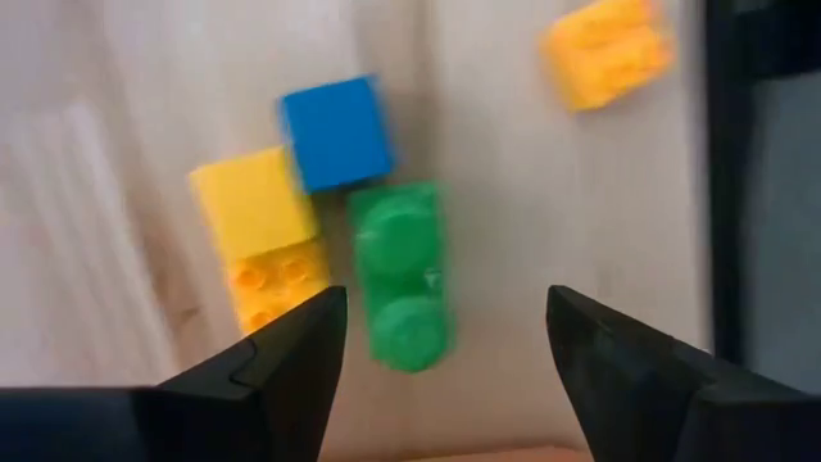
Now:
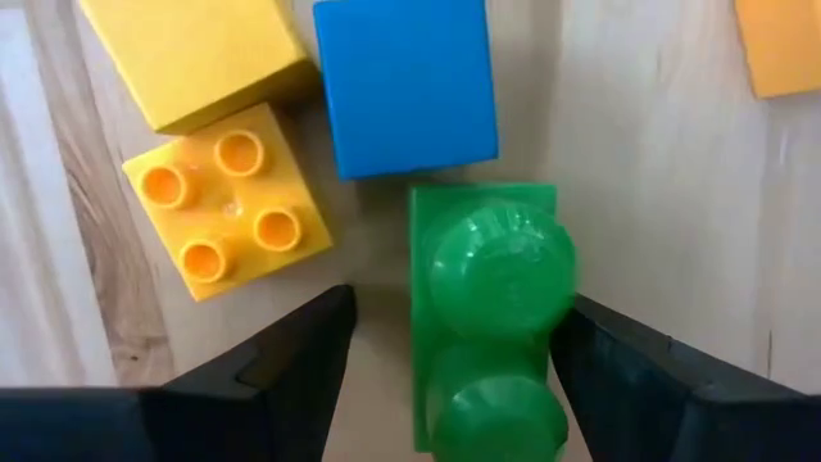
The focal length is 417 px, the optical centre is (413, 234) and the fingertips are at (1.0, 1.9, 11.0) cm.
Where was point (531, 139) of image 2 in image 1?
[427, 151]
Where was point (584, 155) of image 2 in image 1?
[462, 158]
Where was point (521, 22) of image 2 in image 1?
[410, 80]
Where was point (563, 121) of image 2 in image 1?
[446, 137]
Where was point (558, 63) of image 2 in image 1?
[438, 103]
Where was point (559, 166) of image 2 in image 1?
[448, 166]
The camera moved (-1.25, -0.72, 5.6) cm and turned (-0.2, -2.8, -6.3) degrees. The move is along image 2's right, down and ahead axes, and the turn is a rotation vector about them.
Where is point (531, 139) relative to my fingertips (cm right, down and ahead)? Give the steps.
Match in image 1: (427, 151)
Lens distortion: small
Corrected for the turn = (427, 151) rotated by (0.2, 2.8, 6.3) degrees = (457, 152)
Parallax in x = 457 − 531 = -74 px
Pixels from centre = 457 − 413 = 44 px
Depth = (focal length × move right − pixels from centre × move ahead) ÷ parallax = (417 × (-1.25) − 44 × 5.6) ÷ (-74) = (-521.25 − 246.4) ÷ (-74) = -767.65 ÷ (-74) = 10.4 cm
Right of the camera = (x − centre x) × depth ÷ focal length = (531 − 413) × 10.4 ÷ 417 = 2.9 cm
Down from the camera = (y − centre y) × depth ÷ focal length = (139 − 234) × 10.4 ÷ 417 = -2.4 cm
From the fingertips = (right, down, depth) − fingertips = (2.9, -2.4, 10.4) − (1.0, 1.9, 11.0) = (1.9, -4.3, -0.6) cm
Between the fingers? no
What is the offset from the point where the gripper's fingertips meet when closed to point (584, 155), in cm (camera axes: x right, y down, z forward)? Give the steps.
Match in image 1: (462, 158)
Lens distortion: small
Corrected for the turn = (462, 158) rotated by (0.2, 2.8, 6.3) degrees = (491, 163)
Parallax in x = 491 − 584 = -93 px
Pixels from centre = 491 − 413 = 78 px
Depth = (focal length × move right − pixels from centre × move ahead) ÷ parallax = (417 × (-1.25) − 78 × 5.6) ÷ (-93) = (-521.25 − 436.8) ÷ (-93) = -958.05 ÷ (-93) = 10.3 cm
Right of the camera = (x − centre x) × depth ÷ focal length = (584 − 413) × 10.3 ÷ 417 = 4.2 cm
Down from the camera = (y − centre y) × depth ÷ focal length = (155 − 234) × 10.3 ÷ 417 = -2.0 cm
From the fingertips = (right, down, depth) − fingertips = (4.2, -2.0, 10.3) − (1.0, 1.9, 11.0) = (3.2, -3.9, -0.7) cm
Between the fingers? no
